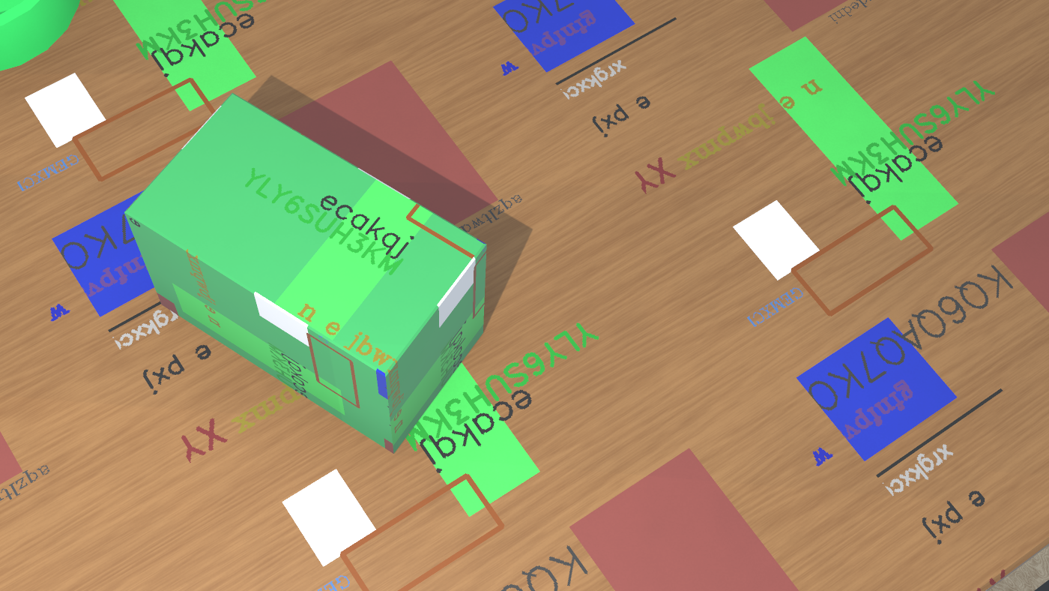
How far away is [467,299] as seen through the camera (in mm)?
566

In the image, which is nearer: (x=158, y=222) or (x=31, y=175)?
(x=158, y=222)

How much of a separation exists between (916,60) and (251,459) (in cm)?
35.5

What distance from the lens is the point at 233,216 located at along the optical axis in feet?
1.798

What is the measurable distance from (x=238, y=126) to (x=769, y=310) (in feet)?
0.768

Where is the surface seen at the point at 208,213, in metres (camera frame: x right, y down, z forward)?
(-0.117, -0.030, 0.548)

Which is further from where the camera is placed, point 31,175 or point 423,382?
point 31,175

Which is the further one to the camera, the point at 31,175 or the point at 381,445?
the point at 31,175

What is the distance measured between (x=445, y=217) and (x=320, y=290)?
119mm

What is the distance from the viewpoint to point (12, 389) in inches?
23.57

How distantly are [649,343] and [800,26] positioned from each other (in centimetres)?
18.3

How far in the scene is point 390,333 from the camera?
529mm

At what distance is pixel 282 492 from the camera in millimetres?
584

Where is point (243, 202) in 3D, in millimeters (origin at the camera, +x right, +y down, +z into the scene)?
(-105, -34, 551)

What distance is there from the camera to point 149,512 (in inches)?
22.77

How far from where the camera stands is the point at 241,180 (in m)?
0.555

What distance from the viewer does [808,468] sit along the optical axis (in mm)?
598

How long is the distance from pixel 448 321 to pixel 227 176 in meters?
0.099

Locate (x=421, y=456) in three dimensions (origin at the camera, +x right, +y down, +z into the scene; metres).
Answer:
(-0.041, 0.065, 0.593)

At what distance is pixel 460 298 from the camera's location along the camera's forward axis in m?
0.556

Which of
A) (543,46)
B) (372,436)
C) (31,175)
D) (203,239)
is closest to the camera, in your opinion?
(203,239)

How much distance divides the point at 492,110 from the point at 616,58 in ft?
0.211

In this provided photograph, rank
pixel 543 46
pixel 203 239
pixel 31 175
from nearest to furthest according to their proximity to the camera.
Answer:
1. pixel 203 239
2. pixel 31 175
3. pixel 543 46
